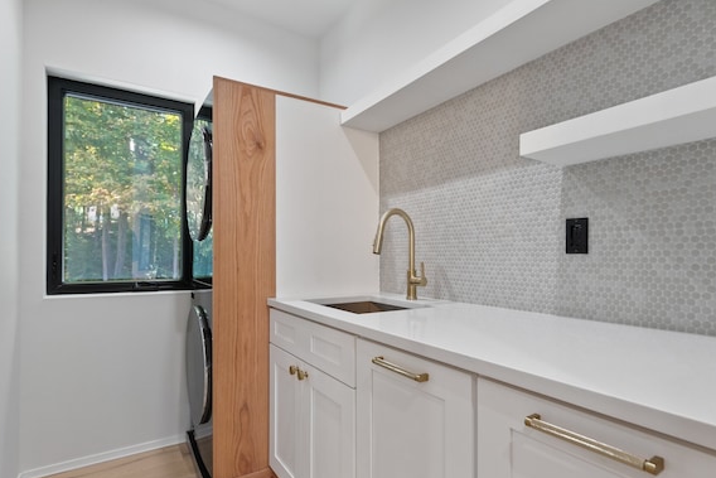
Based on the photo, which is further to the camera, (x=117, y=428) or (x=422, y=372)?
(x=117, y=428)

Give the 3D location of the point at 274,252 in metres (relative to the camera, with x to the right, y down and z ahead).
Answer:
(-0.38, 0.07, 1.76)

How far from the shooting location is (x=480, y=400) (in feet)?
2.42

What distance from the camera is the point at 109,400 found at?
6.65 ft

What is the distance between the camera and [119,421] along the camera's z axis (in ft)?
6.72

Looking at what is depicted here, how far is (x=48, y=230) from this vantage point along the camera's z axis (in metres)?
1.99

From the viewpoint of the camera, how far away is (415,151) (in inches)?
73.9

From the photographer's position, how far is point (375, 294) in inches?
77.1

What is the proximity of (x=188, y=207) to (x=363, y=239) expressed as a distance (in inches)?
38.8

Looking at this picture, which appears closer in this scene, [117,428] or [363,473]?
[363,473]

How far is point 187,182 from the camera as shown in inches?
86.1

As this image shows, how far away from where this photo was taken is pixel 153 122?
229 cm

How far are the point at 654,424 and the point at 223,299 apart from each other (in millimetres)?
1498

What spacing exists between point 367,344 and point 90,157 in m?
1.95

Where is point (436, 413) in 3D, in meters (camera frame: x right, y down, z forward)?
(0.18, 0.39, 0.84)

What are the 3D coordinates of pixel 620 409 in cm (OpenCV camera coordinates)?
(36, 23, 51)

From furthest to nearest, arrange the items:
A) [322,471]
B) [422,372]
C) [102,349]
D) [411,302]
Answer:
1. [102,349]
2. [411,302]
3. [322,471]
4. [422,372]

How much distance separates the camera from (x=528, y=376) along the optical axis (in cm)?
63

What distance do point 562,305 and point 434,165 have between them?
0.83 m

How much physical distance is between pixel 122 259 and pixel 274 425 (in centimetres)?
129

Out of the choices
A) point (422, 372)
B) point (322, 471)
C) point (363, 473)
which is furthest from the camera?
point (322, 471)

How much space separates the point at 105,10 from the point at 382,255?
196 cm

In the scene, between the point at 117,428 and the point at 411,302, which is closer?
the point at 411,302
